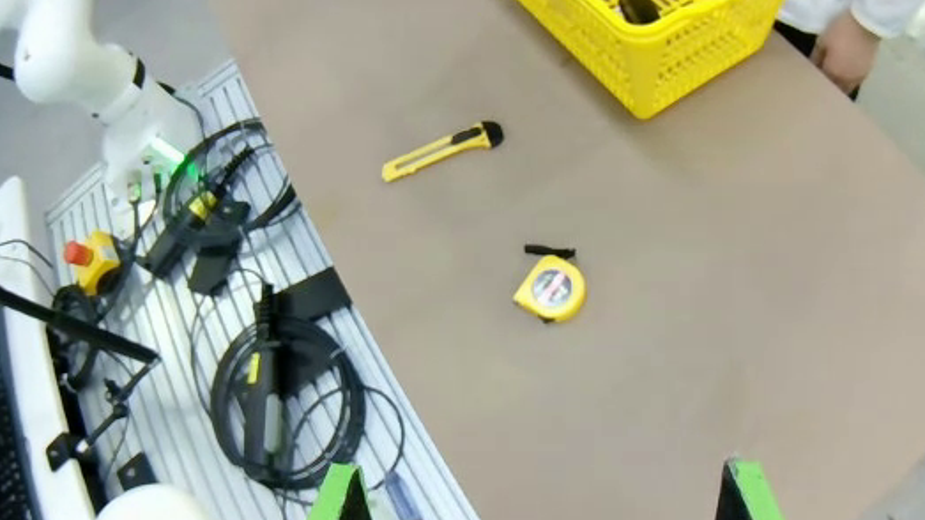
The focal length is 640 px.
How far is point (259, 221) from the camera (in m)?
0.861
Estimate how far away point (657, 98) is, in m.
0.654
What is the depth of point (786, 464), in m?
0.548
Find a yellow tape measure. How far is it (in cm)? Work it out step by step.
Pixel: (550, 292)
Edge pixels: (546, 321), (555, 250)
Span in pixels = √((555 − 546)² + (321 − 250)²) = 72 px
Real span ≈ 7.1 cm
Distance from the camera = focal length × real span / span in pixels = 640 × 7.1 / 72 = 63.1 cm
